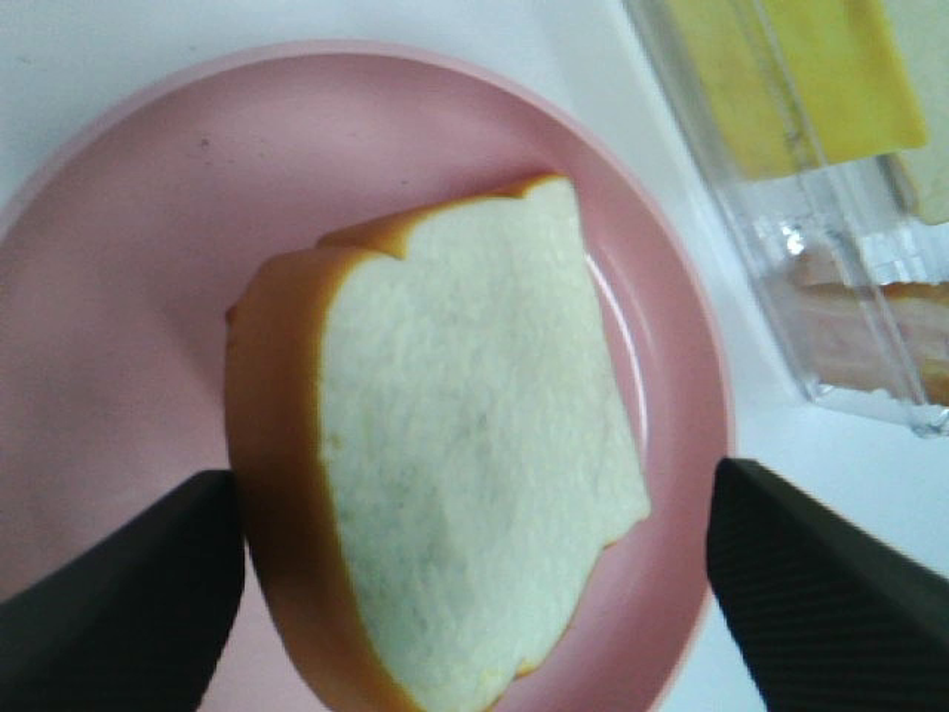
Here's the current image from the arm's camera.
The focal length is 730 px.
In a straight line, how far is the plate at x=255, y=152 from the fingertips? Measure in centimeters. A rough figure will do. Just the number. 12
